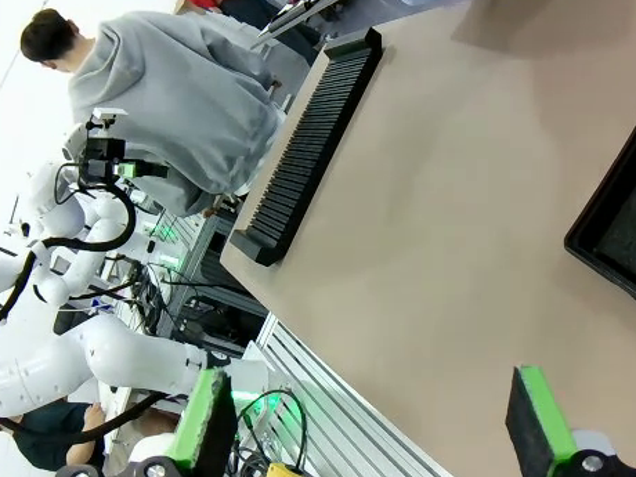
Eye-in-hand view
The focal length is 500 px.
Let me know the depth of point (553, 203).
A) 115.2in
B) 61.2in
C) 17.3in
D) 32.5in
C
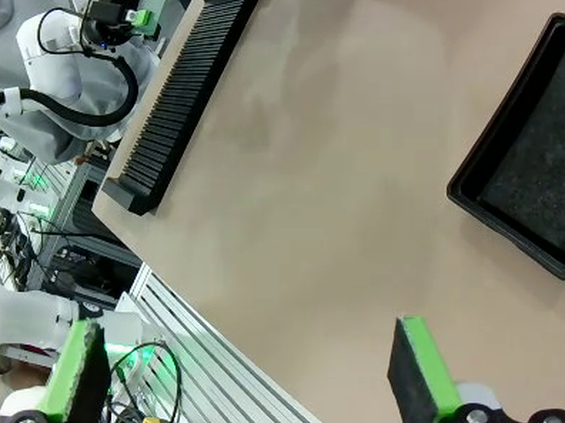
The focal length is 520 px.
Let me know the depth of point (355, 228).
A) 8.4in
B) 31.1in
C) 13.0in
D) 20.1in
D
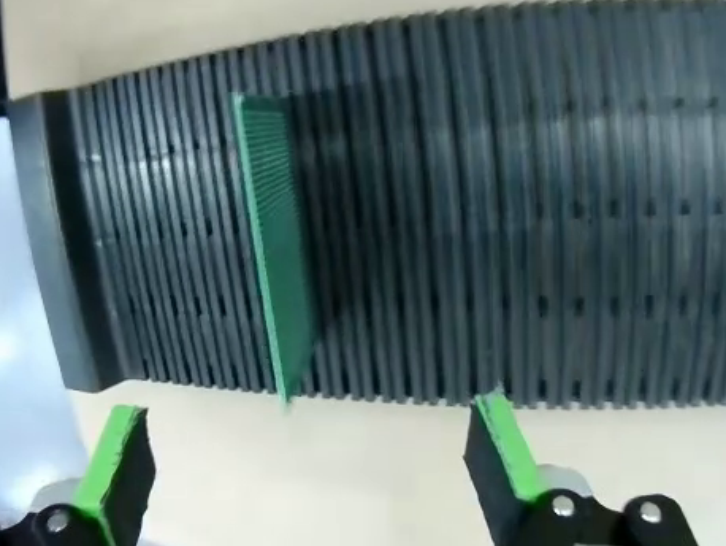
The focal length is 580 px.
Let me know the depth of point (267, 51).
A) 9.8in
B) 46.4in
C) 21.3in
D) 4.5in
A
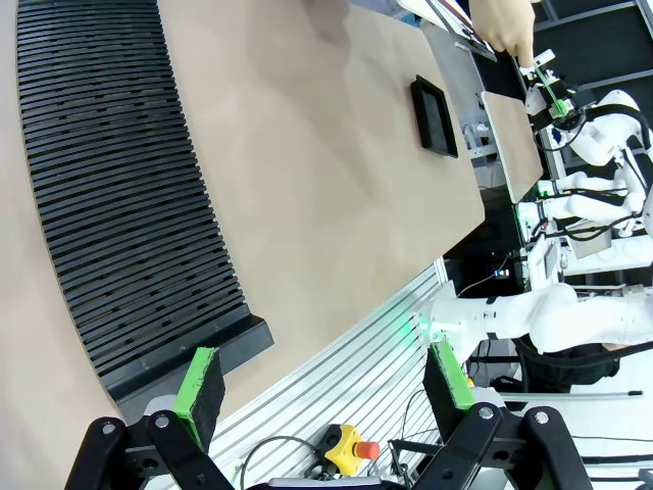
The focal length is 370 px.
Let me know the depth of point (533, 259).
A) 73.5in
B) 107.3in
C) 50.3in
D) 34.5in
A
